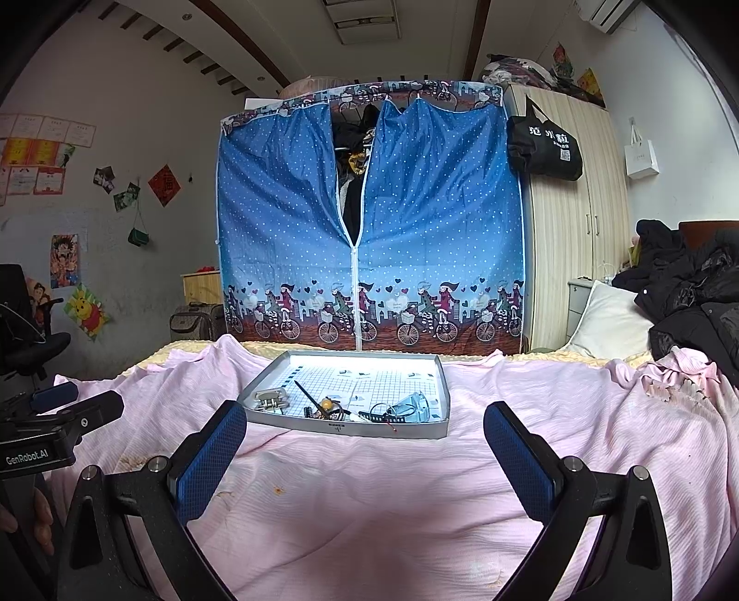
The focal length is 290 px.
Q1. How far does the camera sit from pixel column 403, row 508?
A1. 24.6 cm.

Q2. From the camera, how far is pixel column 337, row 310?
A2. 128.3 cm.

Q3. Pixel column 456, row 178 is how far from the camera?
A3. 108.8 cm.

